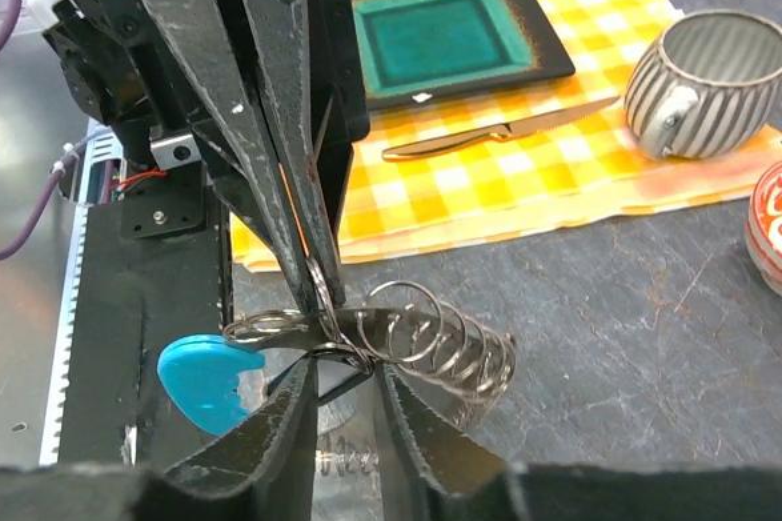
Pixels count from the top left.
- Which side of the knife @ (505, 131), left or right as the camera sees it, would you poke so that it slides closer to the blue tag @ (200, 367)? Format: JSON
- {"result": "right"}
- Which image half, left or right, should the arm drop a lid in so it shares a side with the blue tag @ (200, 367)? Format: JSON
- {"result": "left"}
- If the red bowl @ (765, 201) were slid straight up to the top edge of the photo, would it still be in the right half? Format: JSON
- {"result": "yes"}
